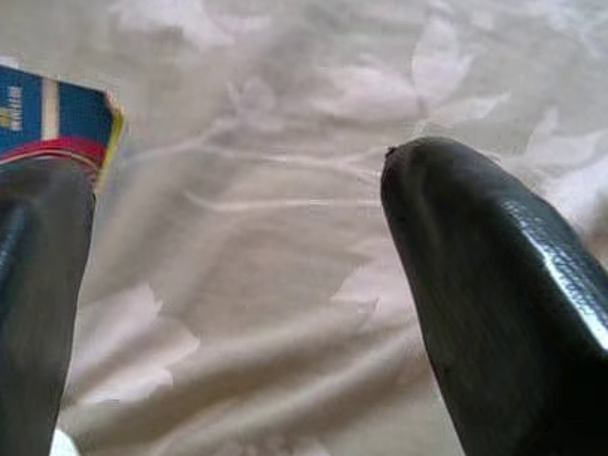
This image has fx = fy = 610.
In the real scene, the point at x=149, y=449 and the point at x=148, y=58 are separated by 5.7 inches, point to point.
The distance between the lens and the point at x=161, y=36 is 9.3 inches.
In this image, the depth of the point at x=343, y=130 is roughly 9.3 inches.
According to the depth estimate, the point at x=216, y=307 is 7.6 inches from the camera.
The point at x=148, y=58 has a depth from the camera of 9.0 inches.
